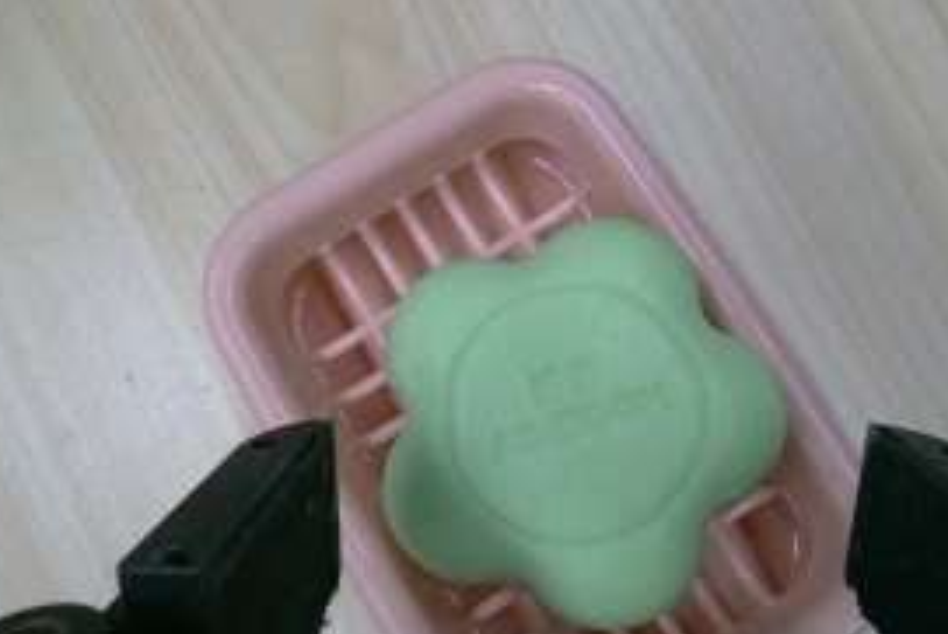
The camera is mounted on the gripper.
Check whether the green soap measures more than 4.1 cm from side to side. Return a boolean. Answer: True
